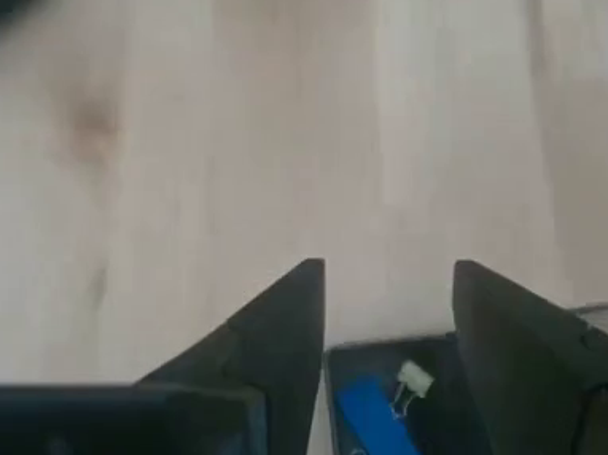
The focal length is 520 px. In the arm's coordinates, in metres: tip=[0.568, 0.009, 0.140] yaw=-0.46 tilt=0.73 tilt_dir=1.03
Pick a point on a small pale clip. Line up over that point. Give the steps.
Small pale clip: pixel (411, 379)
Going straight down, the gripper lands at: (343, 354)
Offset right in the image ≈ 0.032 m
Offset up in the image ≈ -0.010 m
Image right, in the arm's axes = (cos(yaw), sin(yaw)) = (cos(-0.46), sin(-0.46)) = (0.896, -0.444)
Image up, in the arm's axes = (-sin(yaw), cos(yaw)) = (0.444, 0.896)
Move = offset right * image right + offset up * image up = 0.032 * (0.896, -0.444) + (-0.010) * (0.444, 0.896) = (0.024, -0.023) m
New position = tip + move = (0.568, 0.009) + (0.024, -0.023) = (0.592, -0.014) m
Length of the move = sqrt(0.024^2 + (-0.023)^2) = 0.033 m
Lined up before the move (within 0.02 m)? 0.033 >= 0.02, so no
